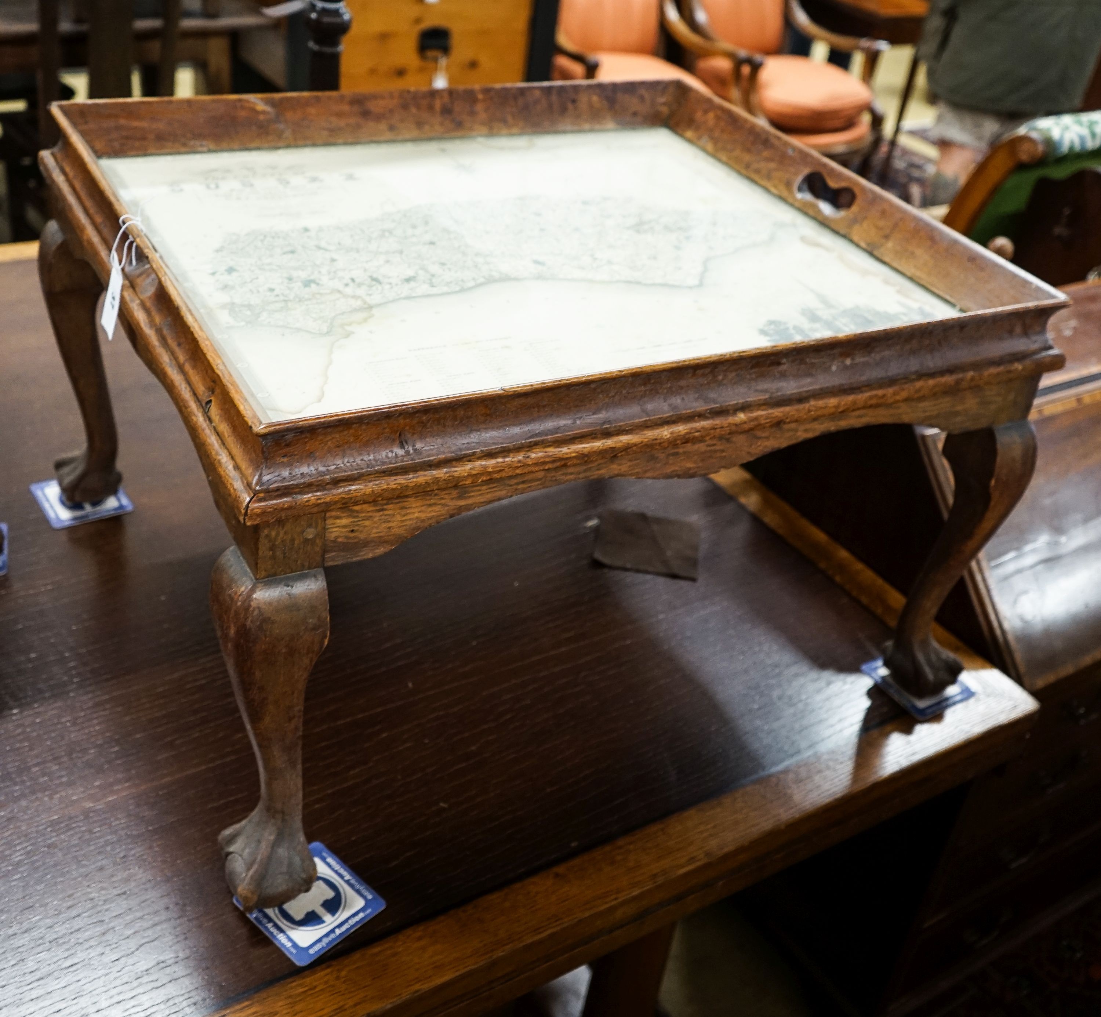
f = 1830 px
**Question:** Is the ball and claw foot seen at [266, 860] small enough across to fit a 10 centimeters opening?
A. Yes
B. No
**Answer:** A.

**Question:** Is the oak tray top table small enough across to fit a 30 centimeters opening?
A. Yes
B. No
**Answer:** B.

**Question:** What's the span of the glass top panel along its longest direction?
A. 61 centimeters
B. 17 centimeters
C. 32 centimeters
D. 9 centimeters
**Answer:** A.

